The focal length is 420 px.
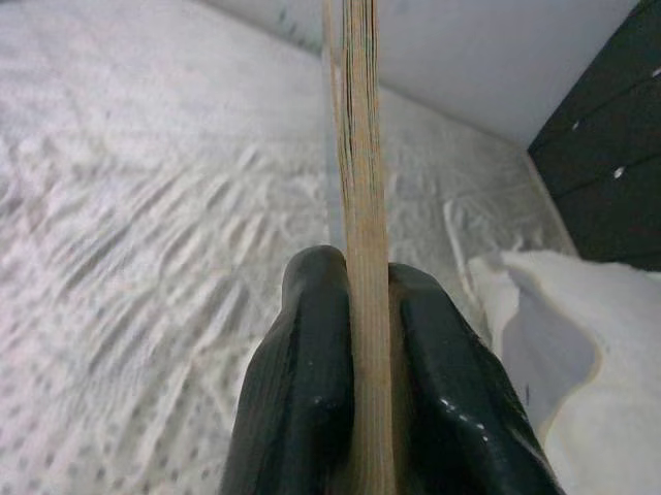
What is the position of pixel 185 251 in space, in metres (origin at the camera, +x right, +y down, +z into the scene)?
(-0.176, 0.005, 0.496)

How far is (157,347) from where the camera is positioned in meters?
0.397

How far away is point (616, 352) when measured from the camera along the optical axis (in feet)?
1.419

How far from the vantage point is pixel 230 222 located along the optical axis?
0.561 meters

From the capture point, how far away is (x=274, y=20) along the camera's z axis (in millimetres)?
1176

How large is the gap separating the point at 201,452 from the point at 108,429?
0.246 feet

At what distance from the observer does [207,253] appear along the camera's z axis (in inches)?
19.91

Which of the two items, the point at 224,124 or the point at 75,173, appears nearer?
the point at 75,173

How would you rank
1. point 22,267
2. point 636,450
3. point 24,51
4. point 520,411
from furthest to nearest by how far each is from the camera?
point 24,51 → point 22,267 → point 636,450 → point 520,411

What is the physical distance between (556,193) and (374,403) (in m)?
1.105

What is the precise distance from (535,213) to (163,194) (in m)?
0.783

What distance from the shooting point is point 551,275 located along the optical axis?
1.813ft

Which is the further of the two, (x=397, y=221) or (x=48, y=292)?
(x=397, y=221)

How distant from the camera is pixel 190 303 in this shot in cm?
44.6

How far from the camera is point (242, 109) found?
31.37 inches

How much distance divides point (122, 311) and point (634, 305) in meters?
0.566

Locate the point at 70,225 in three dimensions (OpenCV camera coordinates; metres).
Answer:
(-0.291, -0.024, 0.462)

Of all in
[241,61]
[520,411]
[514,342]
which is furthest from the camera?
[241,61]

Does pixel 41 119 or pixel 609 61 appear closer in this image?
pixel 41 119

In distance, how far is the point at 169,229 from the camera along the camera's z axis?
0.511 m

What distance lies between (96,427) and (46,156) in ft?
1.199

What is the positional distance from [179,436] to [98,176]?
35.1 cm

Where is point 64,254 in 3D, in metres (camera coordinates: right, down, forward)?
(-0.279, 0.007, 0.433)
